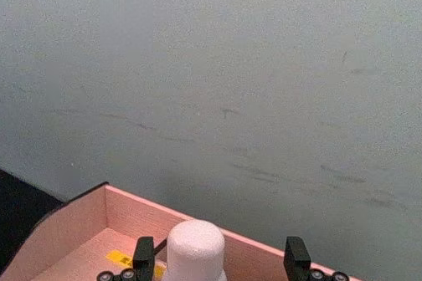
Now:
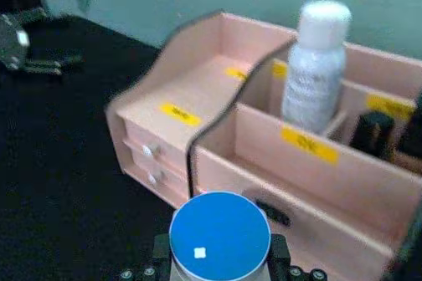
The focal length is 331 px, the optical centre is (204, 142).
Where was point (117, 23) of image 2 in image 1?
[7, 164]
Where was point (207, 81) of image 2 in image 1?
[82, 275]
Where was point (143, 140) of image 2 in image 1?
out of view
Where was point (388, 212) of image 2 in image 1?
out of view
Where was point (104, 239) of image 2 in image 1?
out of view
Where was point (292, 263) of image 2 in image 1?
out of view
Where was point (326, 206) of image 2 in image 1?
out of view
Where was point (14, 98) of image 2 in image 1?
out of view
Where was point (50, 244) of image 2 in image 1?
out of view
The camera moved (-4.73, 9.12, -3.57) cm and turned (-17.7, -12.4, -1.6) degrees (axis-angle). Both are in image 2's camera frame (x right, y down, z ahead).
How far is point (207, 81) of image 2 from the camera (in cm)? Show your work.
Same point in image 1: (82, 275)
Lens distortion: small
Corrected for the turn = (82, 275) rotated by (17.7, 12.4, 1.6) degrees = (162, 160)
Shift in y = 160 - 81 = 79 px
Pixels from centre = 160 - 142 = 18 px
Depth = (focal length * move down - pixels from centre * move ahead) / shift = (331 * 9.12 - 18 * (-3.57)) / 79 = (3018.72 - (-64.26)) / 79 = 3082.98 / 79 = 39.0 cm
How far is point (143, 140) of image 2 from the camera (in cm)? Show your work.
Same point in image 1: out of view, so can't triangulate
Estimated depth ≈ 33.8 cm
